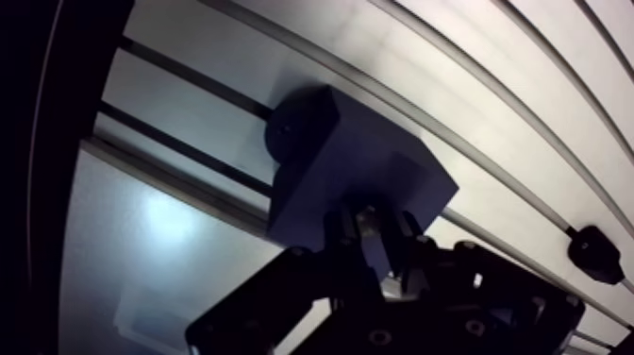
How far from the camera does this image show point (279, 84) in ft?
0.726

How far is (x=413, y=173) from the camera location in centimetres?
17.4

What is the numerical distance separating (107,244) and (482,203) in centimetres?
30.7

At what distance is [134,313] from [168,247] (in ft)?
0.337

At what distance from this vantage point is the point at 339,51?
8.29 inches

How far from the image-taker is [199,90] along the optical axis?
0.729 ft

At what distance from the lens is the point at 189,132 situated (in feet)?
0.774

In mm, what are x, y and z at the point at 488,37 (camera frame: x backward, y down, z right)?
(-203, -95, 122)

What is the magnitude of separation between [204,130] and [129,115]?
0.059 meters

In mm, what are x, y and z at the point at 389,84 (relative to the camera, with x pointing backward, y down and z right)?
(-220, -61, 55)

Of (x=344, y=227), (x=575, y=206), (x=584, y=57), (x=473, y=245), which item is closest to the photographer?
(x=473, y=245)

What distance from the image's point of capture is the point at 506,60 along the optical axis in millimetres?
210

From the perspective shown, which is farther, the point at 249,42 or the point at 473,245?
the point at 249,42

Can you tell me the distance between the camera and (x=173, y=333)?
31.8 cm

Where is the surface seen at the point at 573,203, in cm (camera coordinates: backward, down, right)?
(-26.4, 2.0, 24.8)

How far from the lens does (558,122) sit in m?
0.229

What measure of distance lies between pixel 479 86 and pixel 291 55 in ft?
0.421

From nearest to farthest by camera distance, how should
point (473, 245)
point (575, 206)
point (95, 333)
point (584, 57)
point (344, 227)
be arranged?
point (473, 245) < point (344, 227) < point (584, 57) < point (575, 206) < point (95, 333)

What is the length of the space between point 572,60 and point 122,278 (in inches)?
16.15

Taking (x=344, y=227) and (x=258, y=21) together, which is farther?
(x=258, y=21)

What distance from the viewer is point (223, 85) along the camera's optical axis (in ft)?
0.746

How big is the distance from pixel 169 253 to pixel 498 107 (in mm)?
271
